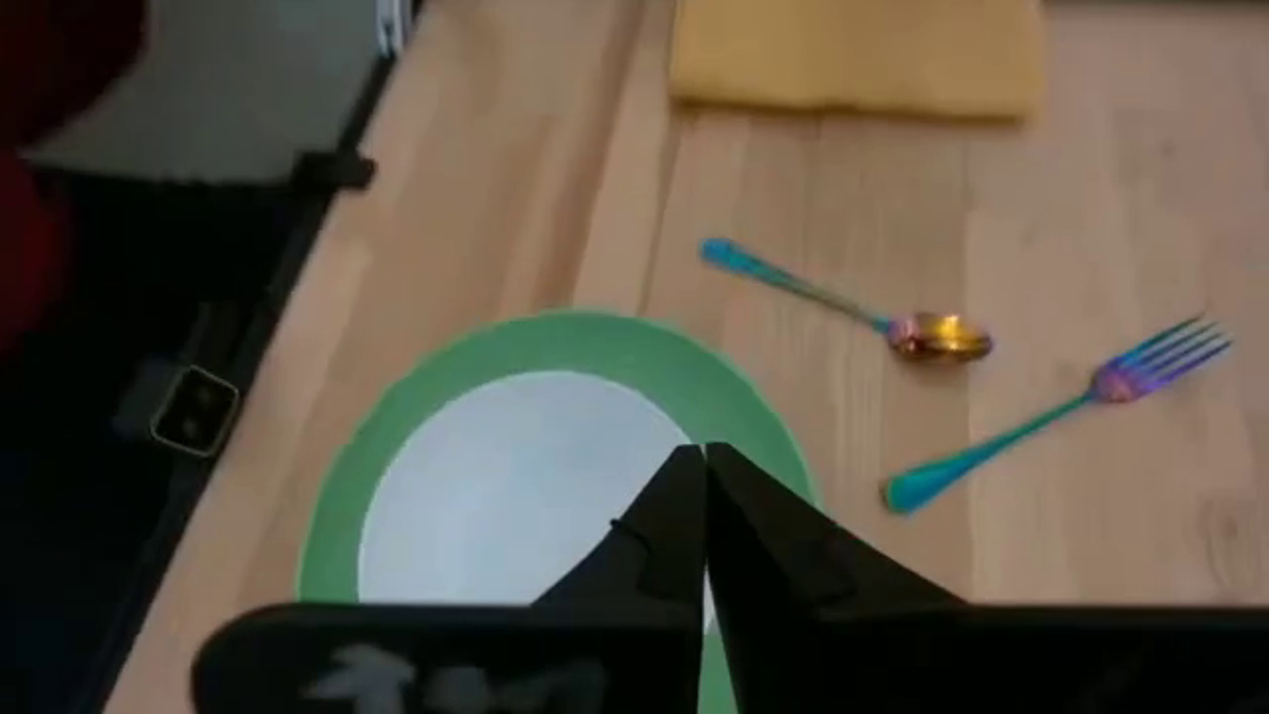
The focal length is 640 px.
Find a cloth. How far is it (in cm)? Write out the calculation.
Location: (940, 58)
Endpoints: (673, 59), (1041, 59)
Apparent size = 1041 − 673 = 368 px
Real size ≈ 24.4 cm
Depth = focal length × real size ÷ apparent size = 640 × 24.4 ÷ 368 = 42.4 cm
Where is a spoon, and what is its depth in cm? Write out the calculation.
Location: (926, 336)
Endpoints: (708, 263), (984, 354)
Apparent size = √((984 − 708)² + (354 − 263)²) = 291 px
Real size ≈ 16.4 cm
Depth = focal length × real size ÷ apparent size = 640 × 16.4 ÷ 291 = 36.1 cm
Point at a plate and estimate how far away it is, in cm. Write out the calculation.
Location: (508, 447)
Endpoints: (311, 533), (749, 381)
Apparent size = √((749 − 311)² + (533 − 381)²) = 464 px
Real size ≈ 22.6 cm
Depth = focal length × real size ÷ apparent size = 640 × 22.6 ÷ 464 = 31.2 cm
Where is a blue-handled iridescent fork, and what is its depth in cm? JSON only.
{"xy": [1143, 369], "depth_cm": 34.9}
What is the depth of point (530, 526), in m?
0.279
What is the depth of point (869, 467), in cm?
34.2
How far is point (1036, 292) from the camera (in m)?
0.376
